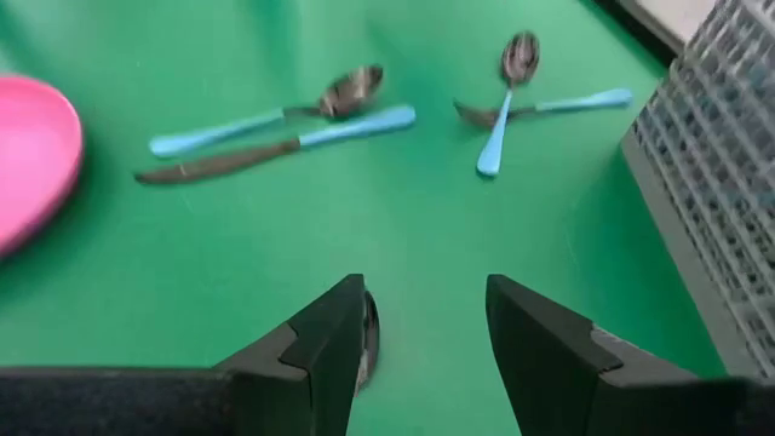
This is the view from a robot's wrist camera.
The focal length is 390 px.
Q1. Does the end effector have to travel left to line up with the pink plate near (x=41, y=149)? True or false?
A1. true

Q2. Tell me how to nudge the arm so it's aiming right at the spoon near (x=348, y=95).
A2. left: 1.8 inches / up: 1.5 inches

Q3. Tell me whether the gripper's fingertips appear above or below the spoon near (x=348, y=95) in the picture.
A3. below

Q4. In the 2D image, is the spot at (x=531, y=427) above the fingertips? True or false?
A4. false

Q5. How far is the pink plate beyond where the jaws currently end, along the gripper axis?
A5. 8.3 inches

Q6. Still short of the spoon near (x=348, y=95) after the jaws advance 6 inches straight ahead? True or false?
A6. true

